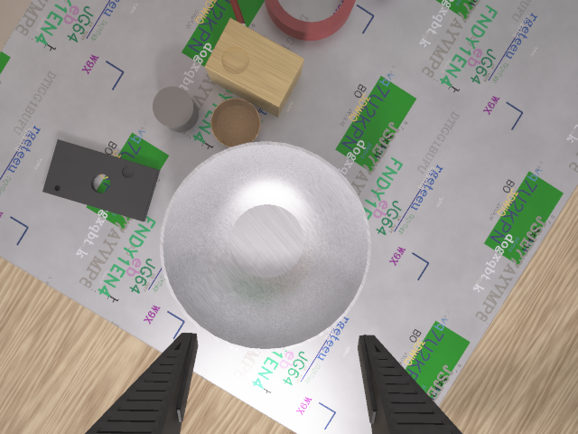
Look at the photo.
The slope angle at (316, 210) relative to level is 40 degrees.
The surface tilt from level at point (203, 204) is 51 degrees.
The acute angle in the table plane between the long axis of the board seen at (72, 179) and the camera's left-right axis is 17 degrees.
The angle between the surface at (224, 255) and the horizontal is 16 degrees.
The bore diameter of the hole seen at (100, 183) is 2 cm.
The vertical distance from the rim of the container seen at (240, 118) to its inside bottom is 2 cm.
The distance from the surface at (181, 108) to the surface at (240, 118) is 7 cm.
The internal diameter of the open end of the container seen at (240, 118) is 5 cm.
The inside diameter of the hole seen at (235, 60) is 3 cm.
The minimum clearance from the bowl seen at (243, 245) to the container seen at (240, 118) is 2 cm.
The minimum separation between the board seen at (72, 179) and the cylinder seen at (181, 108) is 4 cm.
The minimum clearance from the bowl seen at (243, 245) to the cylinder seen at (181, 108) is 6 cm.
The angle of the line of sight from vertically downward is 3 degrees.
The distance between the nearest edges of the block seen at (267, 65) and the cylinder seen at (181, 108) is 3 cm.
